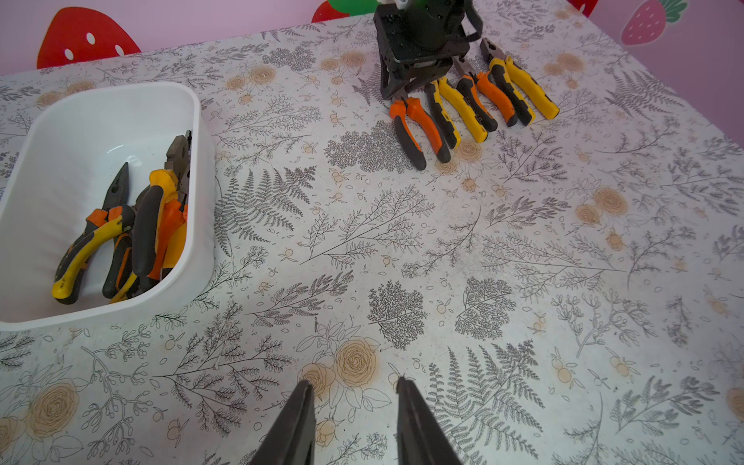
(1) If the gripper shifted slightly right, as seen from its camera, would its distance to the pliers at (505, 71) become smaller or larger?
[A] smaller
[B] larger
Solution: A
(2) If you guide a person sharing the camera's view toward the pliers at (505, 71) by clock directions, with 12 straight ahead, is it closer to 3 o'clock or 9 o'clock?
[A] 9 o'clock
[B] 3 o'clock
Solution: B
